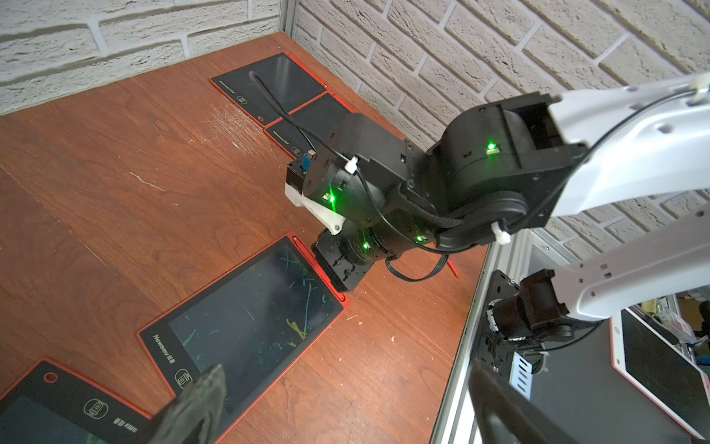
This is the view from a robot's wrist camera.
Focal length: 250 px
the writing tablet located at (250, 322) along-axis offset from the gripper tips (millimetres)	173
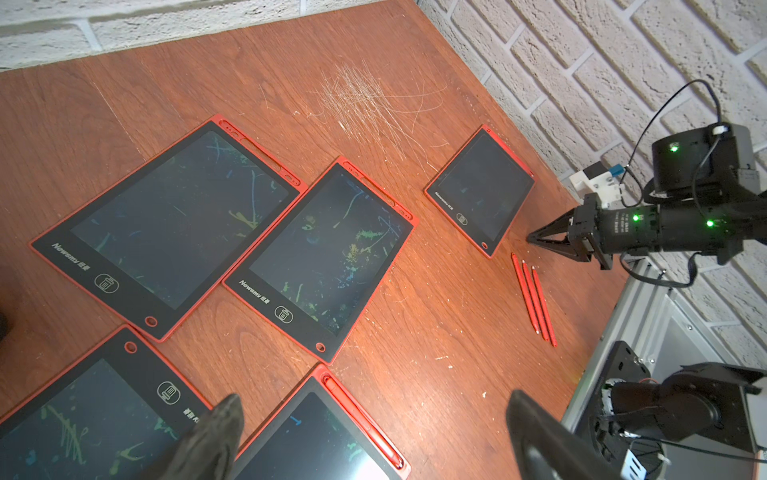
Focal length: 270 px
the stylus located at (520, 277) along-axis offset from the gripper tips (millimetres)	290
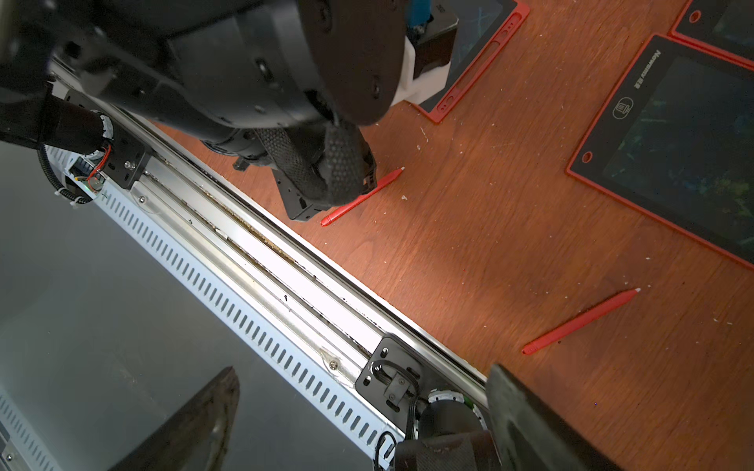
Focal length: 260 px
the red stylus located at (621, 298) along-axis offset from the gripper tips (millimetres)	136
